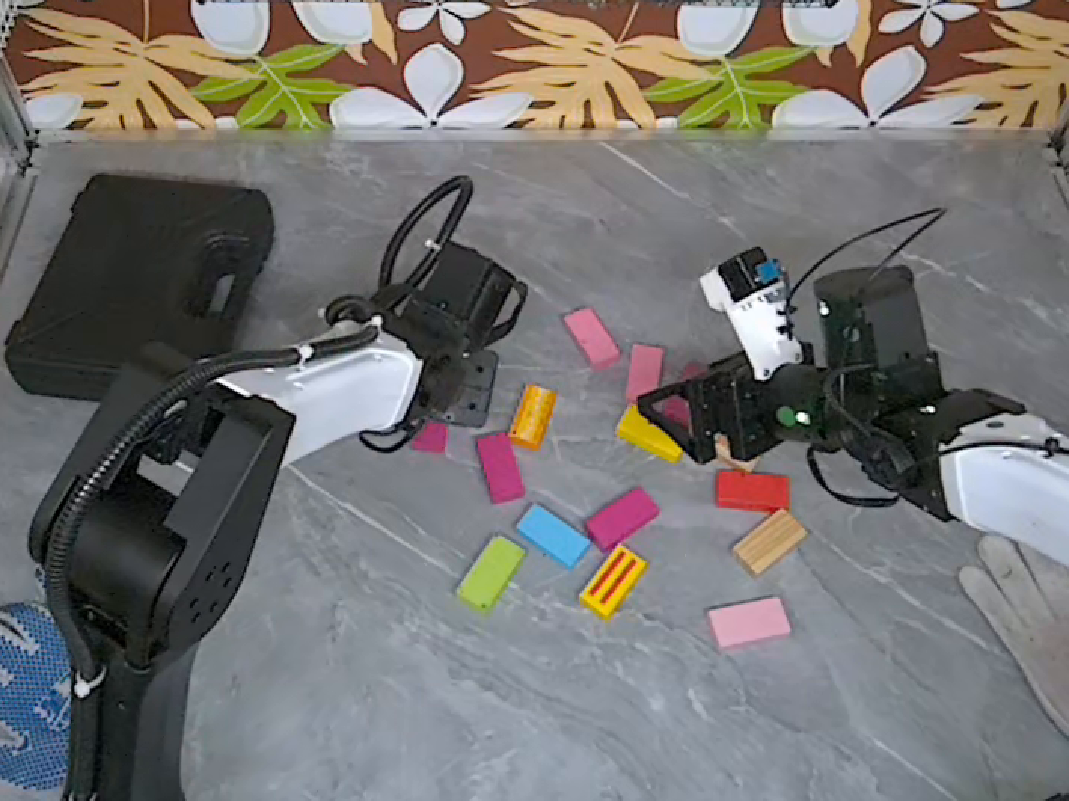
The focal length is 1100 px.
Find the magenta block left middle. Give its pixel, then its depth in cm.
(498, 459), 98.2 cm
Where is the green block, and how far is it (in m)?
(481, 586), 0.902 m
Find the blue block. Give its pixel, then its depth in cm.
(561, 540), 92.2 cm
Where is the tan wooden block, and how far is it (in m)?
(778, 533), 0.928 m
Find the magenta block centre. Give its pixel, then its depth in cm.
(624, 516), 94.9 cm
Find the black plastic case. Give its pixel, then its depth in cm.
(119, 239), 106.2 cm
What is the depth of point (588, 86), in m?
1.223
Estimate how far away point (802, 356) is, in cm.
85.1
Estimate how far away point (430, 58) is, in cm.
119.5
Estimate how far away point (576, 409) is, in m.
1.017
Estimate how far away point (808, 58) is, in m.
1.193
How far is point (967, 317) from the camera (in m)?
1.088
